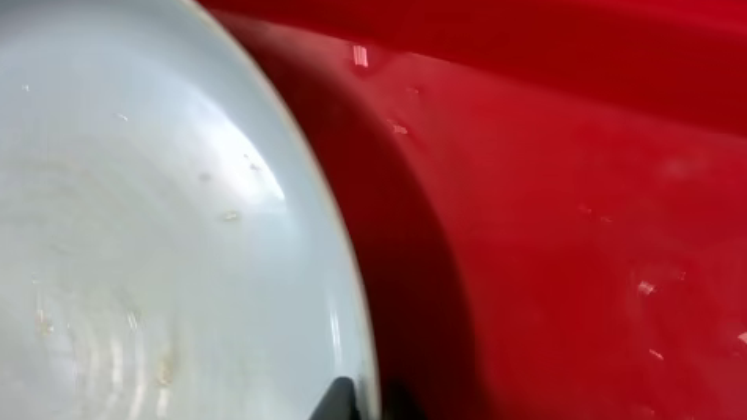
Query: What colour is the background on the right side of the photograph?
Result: Red
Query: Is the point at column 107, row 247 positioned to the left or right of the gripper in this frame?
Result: Left.
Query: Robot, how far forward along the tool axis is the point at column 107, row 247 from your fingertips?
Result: 0.036 m.
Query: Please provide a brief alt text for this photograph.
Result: Close-up of part of a round, shiny plate
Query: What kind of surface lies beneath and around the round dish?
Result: A smooth, glossy surface with small specks
